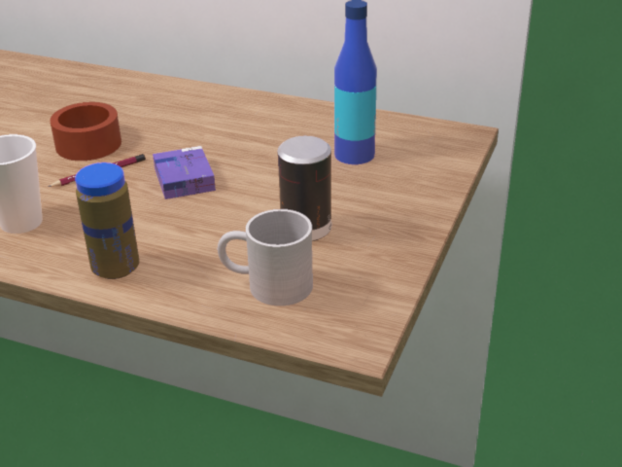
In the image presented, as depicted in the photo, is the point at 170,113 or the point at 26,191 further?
the point at 170,113

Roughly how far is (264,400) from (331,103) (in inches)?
35.33

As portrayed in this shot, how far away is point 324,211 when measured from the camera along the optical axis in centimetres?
112.2

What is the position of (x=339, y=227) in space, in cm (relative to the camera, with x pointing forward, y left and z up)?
(116.9, -3.8, 0.8)

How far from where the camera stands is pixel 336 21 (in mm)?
1512

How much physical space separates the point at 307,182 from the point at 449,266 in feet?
2.231

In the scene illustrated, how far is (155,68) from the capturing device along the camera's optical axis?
1.706m

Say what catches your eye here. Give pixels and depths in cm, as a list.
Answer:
- can (306, 181): 108.6 cm
- bottle (355, 90): 123.4 cm

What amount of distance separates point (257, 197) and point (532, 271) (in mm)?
1519

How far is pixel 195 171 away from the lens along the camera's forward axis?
124.2 centimetres

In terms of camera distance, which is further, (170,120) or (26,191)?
(170,120)

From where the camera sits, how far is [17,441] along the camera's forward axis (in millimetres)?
2068

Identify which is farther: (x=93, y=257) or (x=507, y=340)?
(x=507, y=340)

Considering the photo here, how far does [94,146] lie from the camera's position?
1.316 meters

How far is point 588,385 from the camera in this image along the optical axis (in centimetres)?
218.3

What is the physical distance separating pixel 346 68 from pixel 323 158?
0.200 meters

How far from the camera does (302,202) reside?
43.46 inches

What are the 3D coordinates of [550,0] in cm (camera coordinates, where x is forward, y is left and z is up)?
(436.0, -117.0, 113.7)
